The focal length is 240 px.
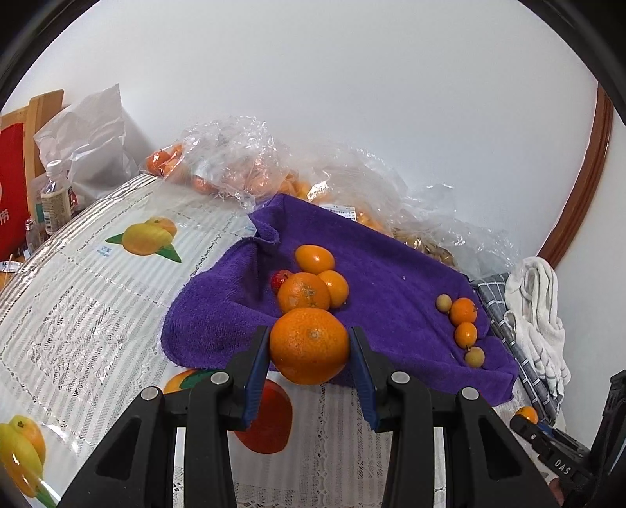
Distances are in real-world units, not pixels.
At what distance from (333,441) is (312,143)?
41.2cm

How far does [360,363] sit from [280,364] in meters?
0.038

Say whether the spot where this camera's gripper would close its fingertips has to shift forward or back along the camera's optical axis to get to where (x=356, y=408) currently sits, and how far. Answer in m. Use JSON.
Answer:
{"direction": "forward", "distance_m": 0.025}

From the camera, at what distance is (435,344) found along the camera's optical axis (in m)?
0.237

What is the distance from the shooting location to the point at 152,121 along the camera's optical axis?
1.148ft

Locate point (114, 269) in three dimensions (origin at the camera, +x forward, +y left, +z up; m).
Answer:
(0.157, 0.169, 0.001)

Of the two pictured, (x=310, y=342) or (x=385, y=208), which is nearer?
(x=310, y=342)

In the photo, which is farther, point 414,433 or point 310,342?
point 310,342

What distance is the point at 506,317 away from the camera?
0.310 meters

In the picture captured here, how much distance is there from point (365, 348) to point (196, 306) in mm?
101

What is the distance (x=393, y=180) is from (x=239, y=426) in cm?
39.8

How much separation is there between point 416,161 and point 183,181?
15.57 inches

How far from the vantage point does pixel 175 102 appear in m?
0.332

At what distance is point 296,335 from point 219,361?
0.224ft

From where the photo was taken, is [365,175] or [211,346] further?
[365,175]

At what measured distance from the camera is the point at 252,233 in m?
0.274

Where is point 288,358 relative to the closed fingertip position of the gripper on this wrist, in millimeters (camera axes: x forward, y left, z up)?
(-29, 9, -4)

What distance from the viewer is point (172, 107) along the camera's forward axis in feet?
1.104

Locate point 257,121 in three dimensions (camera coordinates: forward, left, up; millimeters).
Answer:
(302, 78, 223)

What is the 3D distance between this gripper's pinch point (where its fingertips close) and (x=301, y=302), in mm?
45

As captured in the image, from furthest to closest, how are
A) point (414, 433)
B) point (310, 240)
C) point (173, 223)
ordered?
point (310, 240), point (173, 223), point (414, 433)

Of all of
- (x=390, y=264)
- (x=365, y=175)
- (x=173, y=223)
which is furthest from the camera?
(x=365, y=175)

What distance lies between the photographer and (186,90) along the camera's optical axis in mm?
319

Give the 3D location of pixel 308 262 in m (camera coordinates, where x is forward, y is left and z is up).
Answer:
(0.232, 0.001, 0.008)

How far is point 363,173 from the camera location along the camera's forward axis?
14.15 inches

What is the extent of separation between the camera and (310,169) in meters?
0.342

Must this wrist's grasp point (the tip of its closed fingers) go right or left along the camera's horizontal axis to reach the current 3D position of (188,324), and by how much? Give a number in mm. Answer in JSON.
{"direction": "left", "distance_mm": 73}
